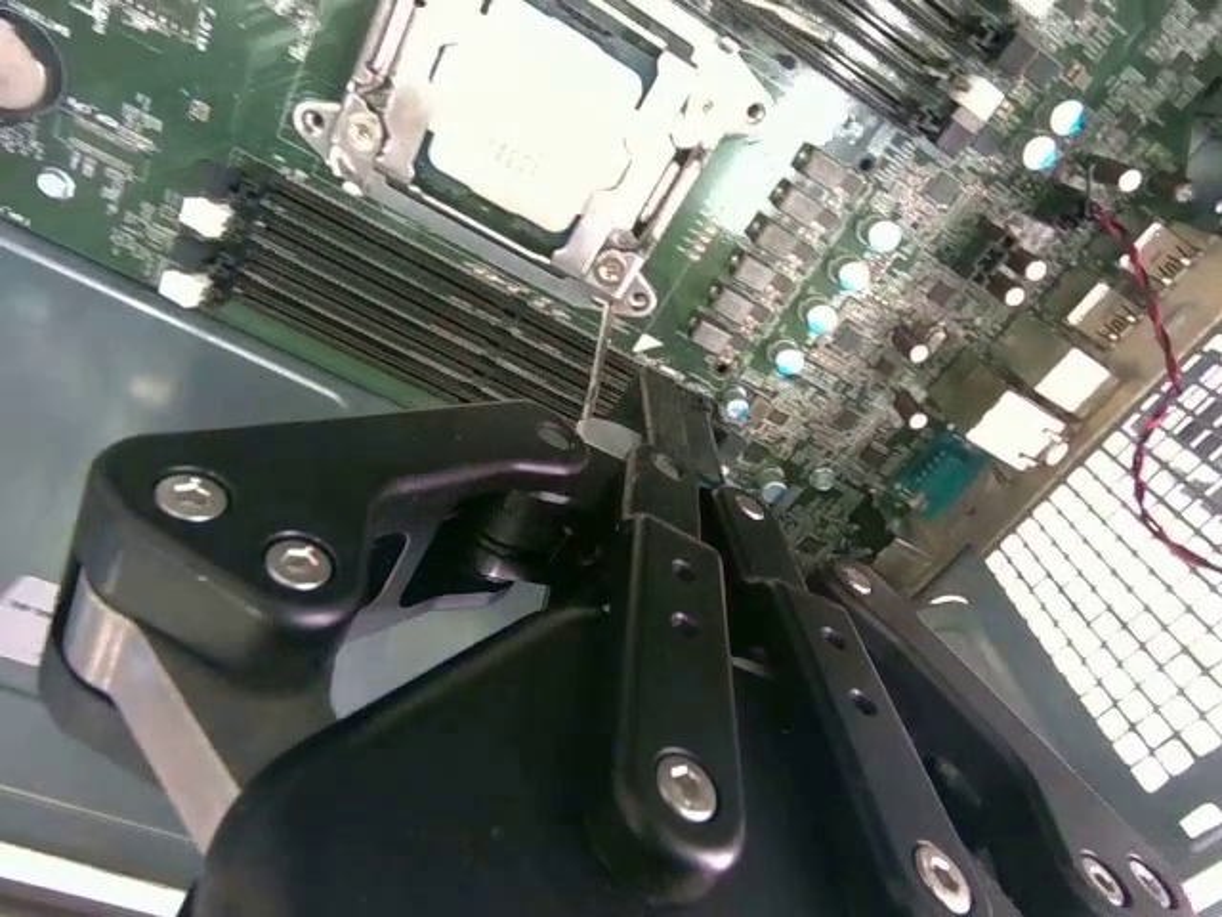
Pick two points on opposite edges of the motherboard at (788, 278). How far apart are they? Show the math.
Physical size ≈ 28.3 cm
Edge pixels: (138, 278), (1182, 278)
Size in pixels = 1182 − 138 = 1044 px
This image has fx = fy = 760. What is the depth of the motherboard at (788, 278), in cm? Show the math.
Distance = focal length × physical size ÷ size in pixels = 760 × 28.3 ÷ 1044 = 20.6 cm
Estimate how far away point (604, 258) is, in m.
0.20
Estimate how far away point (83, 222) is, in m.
0.20
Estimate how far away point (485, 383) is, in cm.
22.6
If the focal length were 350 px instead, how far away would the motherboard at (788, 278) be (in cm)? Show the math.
Distance = focal length × physical size ÷ size in pixels = 350 × 28.3 ÷ 1044 = 9.5 cm
